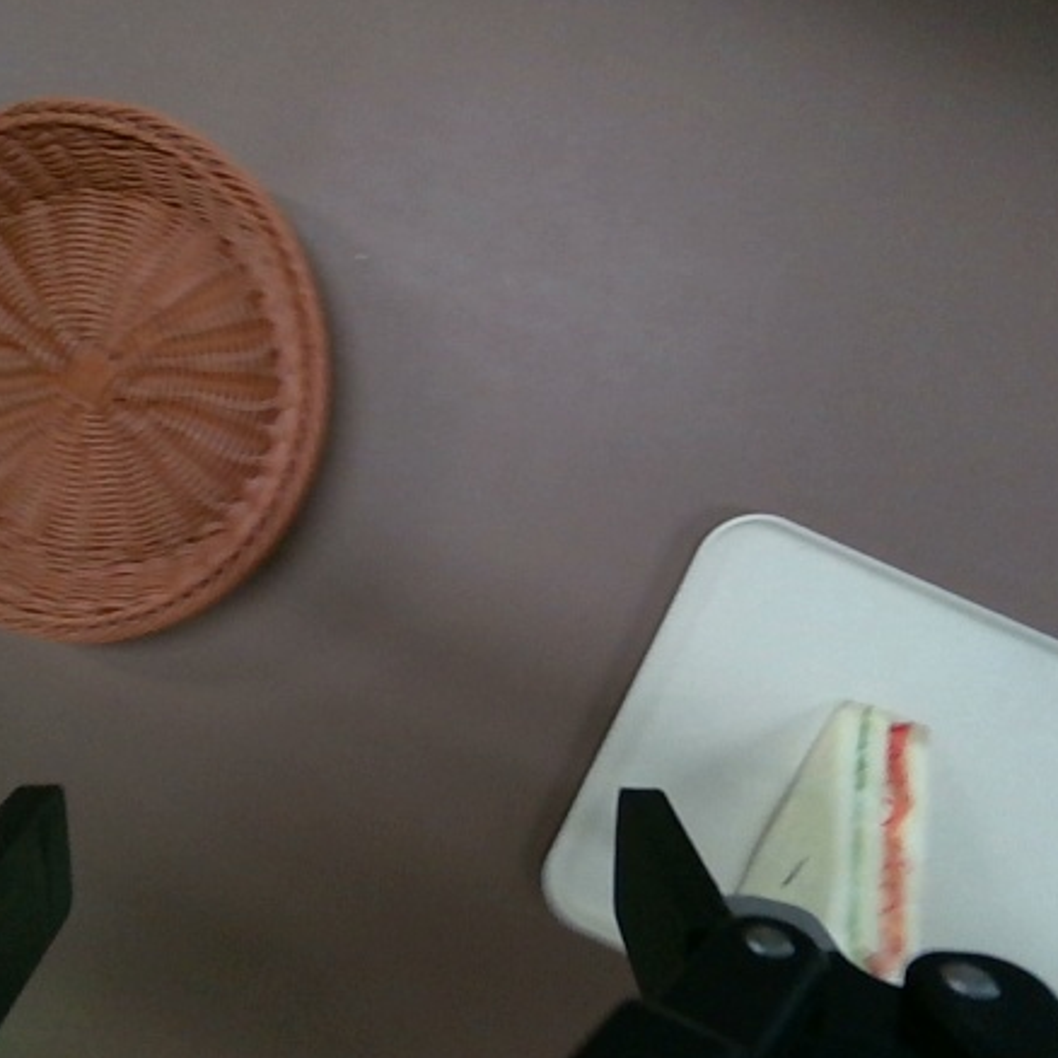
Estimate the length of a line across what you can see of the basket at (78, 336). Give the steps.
Real size ≈ 29.0 cm
Opposite edges: (76, 102), (76, 641)
Apparent size = 641 - 102 = 539 px
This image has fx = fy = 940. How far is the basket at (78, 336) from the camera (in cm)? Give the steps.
Depth = focal length × real size / apparent size = 940 × 29.0 / 539 = 50.6 cm
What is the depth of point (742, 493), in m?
0.526
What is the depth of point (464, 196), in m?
0.530
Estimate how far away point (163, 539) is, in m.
0.547
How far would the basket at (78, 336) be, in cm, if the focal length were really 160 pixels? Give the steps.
Depth = focal length × real size / apparent size = 160 × 29.0 / 539 = 8.6 cm
